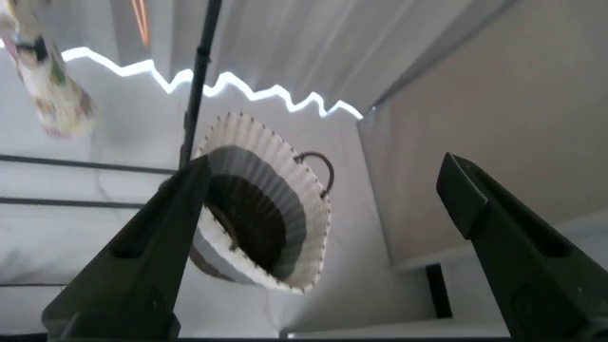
**how far away is the spot at pixel [259, 125] from the camera in this shot
I need it in metres. A rough figure will do. Just the number.**
0.9

**What depth does the camera see the spot at pixel [79, 153] at? I need it in metres. A rough figure will do. Just the number.**
1.1

**how about the spot at pixel [466, 139], is it farther than 0.68 meters from the camera
Answer yes or no.**
Yes

**How far is the spot at pixel [466, 139] away from the spot at pixel [79, 153]? I need it in metres. A rough figure will do. Just the number.**
1.4

**what's the gap in depth from the spot at pixel [444, 249] to the spot at pixel [264, 98]
I need it in metres. A rough figure will do. Just the number.**
0.3

**The spot at pixel [360, 239]: more than 3 meters from the lens or not? Answer yes or no.**
No

**Report the depth value at the spot at pixel [446, 55]. I need it in metres. A rough figure will do. Just the number.**
1.3

